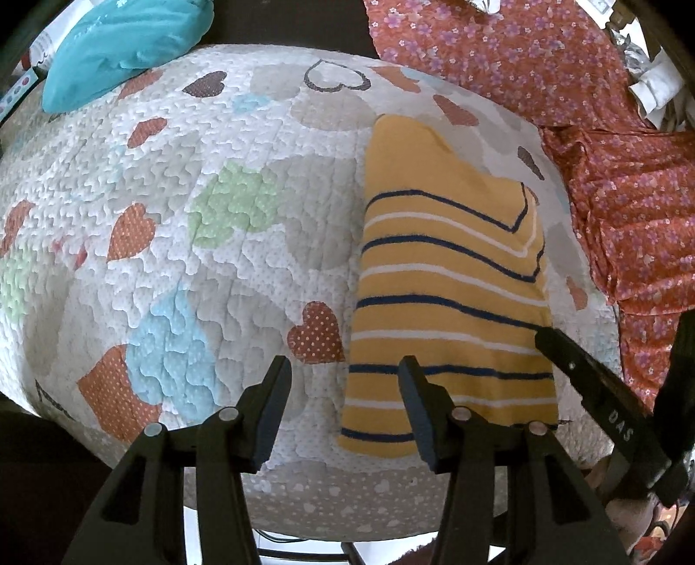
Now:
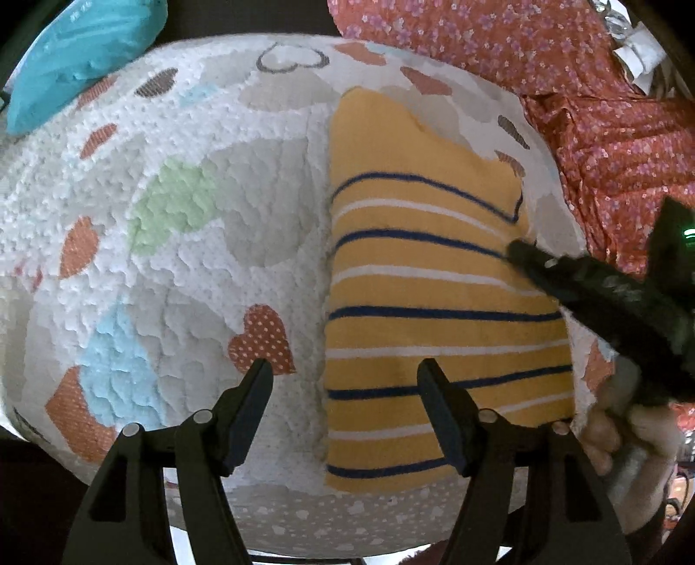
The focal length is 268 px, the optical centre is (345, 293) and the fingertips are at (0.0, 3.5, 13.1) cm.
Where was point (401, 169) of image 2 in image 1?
[428, 190]
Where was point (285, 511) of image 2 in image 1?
[319, 487]
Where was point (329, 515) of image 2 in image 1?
[358, 492]
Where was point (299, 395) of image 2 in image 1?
[345, 381]
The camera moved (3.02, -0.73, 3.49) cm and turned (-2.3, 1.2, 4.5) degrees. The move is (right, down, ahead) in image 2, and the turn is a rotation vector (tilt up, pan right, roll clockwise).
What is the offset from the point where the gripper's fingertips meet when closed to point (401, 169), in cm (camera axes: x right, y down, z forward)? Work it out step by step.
Match in image 1: (428, 190)
Lens distortion: too large to triangulate
Depth by eye: about 16.7 cm
Right of the camera: about 3.8 cm
Down from the camera: about -8.5 cm
Offset = (right, down, depth) - fingertips = (3.8, -8.5, 16.7) - (0.0, 3.5, 13.1) = (3.8, -12.0, 3.6) cm
Between the fingers? no
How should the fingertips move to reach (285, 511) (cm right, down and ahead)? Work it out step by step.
Match in image 1: (319, 487)
Lens distortion: too large to triangulate
Depth by eye: about 13.6 cm
Right of the camera: about -4.2 cm
Down from the camera: about 15.1 cm
Offset = (right, down, depth) - fingertips = (-4.2, 15.1, 13.6) - (0.0, 3.5, 13.1) = (-4.2, 11.6, 0.5) cm
Between the fingers? no
